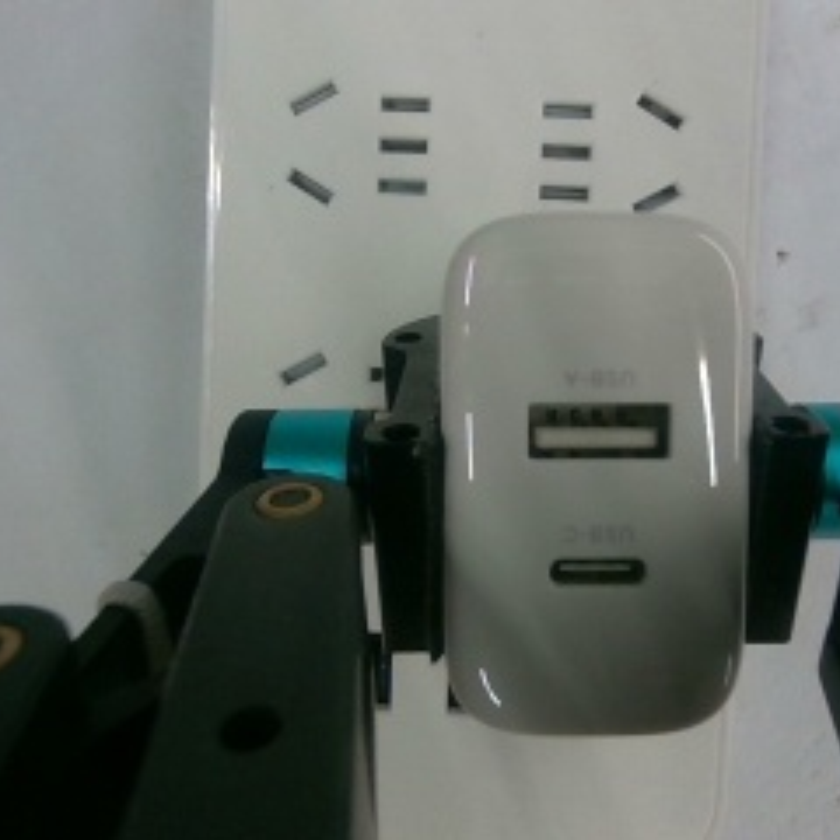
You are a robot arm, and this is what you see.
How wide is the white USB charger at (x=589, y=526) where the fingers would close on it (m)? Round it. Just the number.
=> 0.03
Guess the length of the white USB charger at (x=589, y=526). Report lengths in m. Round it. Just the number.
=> 0.06
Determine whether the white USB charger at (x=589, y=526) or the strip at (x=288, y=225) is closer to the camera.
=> white USB charger
